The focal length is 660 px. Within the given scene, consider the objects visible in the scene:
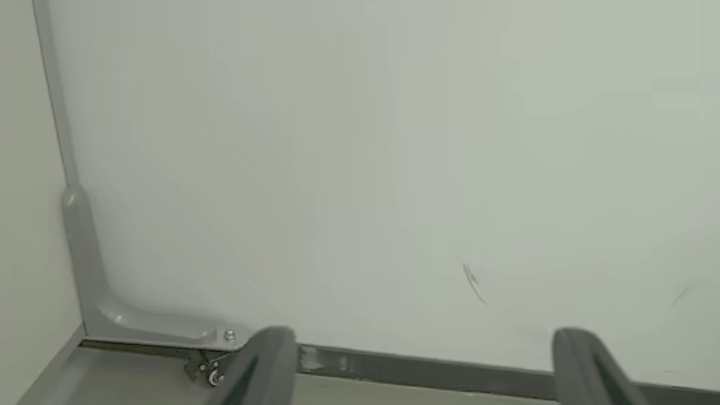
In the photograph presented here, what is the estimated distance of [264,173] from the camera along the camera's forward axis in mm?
812

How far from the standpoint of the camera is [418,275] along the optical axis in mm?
839

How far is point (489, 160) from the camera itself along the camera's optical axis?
761 mm

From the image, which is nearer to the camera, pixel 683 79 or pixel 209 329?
pixel 683 79

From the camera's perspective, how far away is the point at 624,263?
0.786 meters

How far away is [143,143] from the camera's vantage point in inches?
32.24

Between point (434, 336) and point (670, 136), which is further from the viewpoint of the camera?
point (434, 336)

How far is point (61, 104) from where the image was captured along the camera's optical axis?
801 mm

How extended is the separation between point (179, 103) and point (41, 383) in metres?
0.361

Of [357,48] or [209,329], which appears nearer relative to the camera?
[357,48]

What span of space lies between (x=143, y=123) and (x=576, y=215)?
0.527 meters

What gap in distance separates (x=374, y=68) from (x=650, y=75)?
0.301 m

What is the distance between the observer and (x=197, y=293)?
0.901 metres

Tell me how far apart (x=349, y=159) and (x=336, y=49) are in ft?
0.415

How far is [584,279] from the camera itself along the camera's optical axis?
2.635 feet

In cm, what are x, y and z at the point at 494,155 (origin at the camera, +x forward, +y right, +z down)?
(75.7, 15.7, -5.4)

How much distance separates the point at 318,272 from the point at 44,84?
1.241ft

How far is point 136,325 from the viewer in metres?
0.869

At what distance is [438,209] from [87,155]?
1.412 ft

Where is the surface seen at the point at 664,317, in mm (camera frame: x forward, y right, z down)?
(808, 399, 151)

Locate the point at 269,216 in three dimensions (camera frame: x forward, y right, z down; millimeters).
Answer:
(836, -111, 19)
